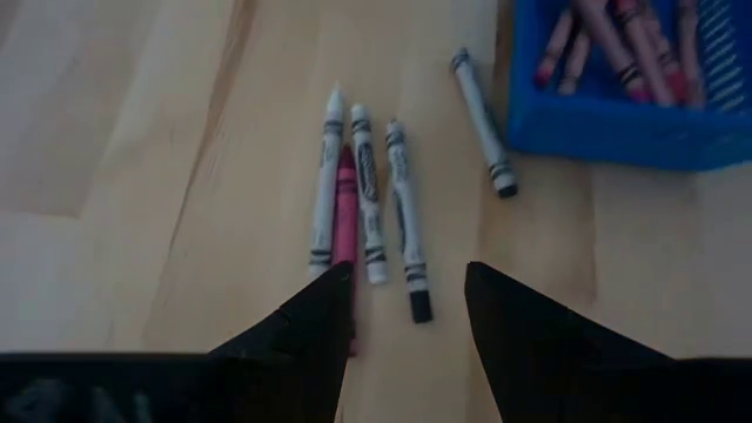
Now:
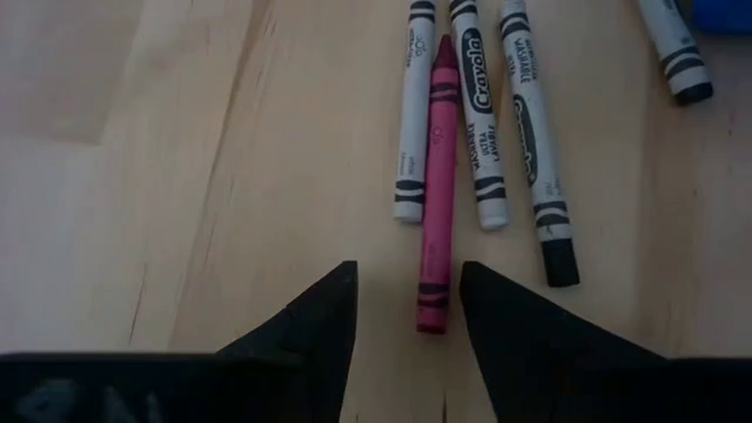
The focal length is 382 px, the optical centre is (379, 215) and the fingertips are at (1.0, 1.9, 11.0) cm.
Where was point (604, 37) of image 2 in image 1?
[454, 150]
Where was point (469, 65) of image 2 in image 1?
[362, 168]
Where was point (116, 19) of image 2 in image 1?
[98, 118]
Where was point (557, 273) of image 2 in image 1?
[418, 314]
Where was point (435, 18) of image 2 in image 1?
[341, 133]
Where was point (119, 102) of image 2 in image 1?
[95, 185]
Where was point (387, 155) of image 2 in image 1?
[303, 232]
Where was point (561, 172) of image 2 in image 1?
[422, 243]
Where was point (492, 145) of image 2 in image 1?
[377, 224]
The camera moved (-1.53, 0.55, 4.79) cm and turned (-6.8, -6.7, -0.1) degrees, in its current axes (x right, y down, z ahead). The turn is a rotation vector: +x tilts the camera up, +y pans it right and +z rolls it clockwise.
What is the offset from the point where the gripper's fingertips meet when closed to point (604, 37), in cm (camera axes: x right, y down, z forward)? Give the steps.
In image 1: (454, 150)
Lens distortion: small
With the camera's turn undone = (454, 150) rotated by (6.8, 6.7, 0.1) degrees = (505, 99)
Shift in x = 505 - 604 = -99 px
Pixels from centre = 505 - 379 = 126 px
Depth = (focal length * move right - pixels from centre * move ahead) / shift = (382 * (-1.53) - 126 * 4.79) / (-99) = (-584.46 - 603.54) / (-99) = -1188 / (-99) = 12.0 cm
Right of the camera: about 7.2 cm
Down from the camera: about -5.7 cm
From the fingertips = (right, down, depth) - fingertips = (7.2, -5.7, 12.0) - (1.0, 1.9, 11.0) = (6.2, -7.6, 1.0) cm
Would the fingertips close on that exact spot? no
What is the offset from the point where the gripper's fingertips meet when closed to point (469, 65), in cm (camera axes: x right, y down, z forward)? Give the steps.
In image 1: (362, 168)
Lens distortion: small
With the camera's turn undone = (362, 168) rotated by (6.8, 6.7, 0.1) degrees = (407, 121)
Shift in x = 407 - 469 = -62 px
Pixels from centre = 407 - 379 = 28 px
Depth = (focal length * move right - pixels from centre * move ahead) / shift = (382 * (-1.53) - 28 * 4.79) / (-62) = (-584.46 - 134.12) / (-62) = -718.58 / (-62) = 11.6 cm
Right of the camera = (x - centre x) * depth / focal length = (469 - 379) * 11.6 / 382 = 2.7 cm
Down from the camera = (y - centre y) * depth / focal length = (65 - 215) * 11.6 / 382 = -4.6 cm
From the fingertips = (right, down, depth) - fingertips = (2.7, -4.6, 11.6) - (1.0, 1.9, 11.0) = (1.7, -6.5, 0.6) cm
Would the fingertips close on that exact spot? no
